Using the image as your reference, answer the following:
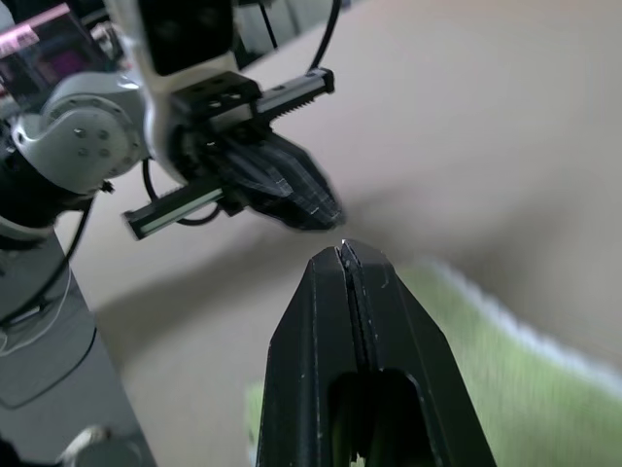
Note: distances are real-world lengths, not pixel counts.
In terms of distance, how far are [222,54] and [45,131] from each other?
0.125 metres

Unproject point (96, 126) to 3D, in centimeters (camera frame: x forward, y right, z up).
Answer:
(22.4, -12.5, 6.4)

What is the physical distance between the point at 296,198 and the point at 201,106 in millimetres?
68

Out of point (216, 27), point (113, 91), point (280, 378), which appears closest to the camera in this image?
point (280, 378)

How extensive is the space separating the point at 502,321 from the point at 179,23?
20.5cm

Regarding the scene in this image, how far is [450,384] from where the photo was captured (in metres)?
0.060

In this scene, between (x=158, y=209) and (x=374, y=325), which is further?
(x=158, y=209)

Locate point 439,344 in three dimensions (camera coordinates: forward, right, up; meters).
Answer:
(0.065, 0.022, -0.018)

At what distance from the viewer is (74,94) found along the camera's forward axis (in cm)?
21.7

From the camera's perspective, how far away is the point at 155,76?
16.2 centimetres

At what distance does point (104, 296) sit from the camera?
342 millimetres

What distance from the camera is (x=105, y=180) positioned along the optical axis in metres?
0.266

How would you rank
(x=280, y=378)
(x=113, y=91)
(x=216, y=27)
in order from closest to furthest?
(x=280, y=378), (x=216, y=27), (x=113, y=91)

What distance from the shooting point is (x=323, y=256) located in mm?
85

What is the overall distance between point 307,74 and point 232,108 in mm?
52

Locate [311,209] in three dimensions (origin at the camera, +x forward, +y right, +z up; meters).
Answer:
(0.129, 0.001, 0.009)

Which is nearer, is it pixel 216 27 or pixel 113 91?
pixel 216 27

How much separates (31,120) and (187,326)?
0.537 feet

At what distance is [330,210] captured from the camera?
127mm

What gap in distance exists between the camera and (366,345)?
63mm

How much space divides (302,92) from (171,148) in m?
0.070

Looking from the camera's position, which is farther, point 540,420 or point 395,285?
point 540,420

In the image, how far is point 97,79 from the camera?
231mm
